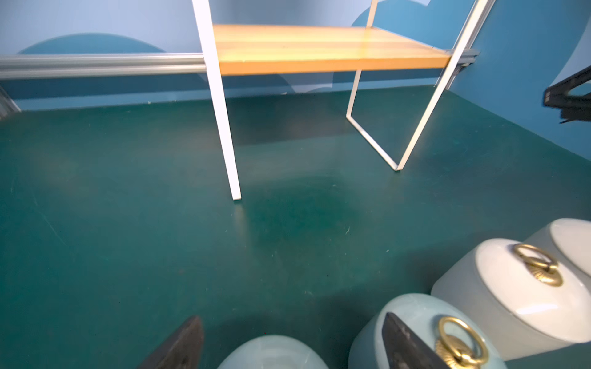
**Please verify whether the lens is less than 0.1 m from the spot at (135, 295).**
No.

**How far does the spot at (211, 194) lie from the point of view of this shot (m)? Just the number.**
0.297

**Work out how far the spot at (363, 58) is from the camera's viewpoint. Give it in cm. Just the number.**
22.0

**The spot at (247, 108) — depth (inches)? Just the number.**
18.9

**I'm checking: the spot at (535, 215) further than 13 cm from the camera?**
Yes.

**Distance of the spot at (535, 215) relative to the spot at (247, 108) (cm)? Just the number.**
54.0

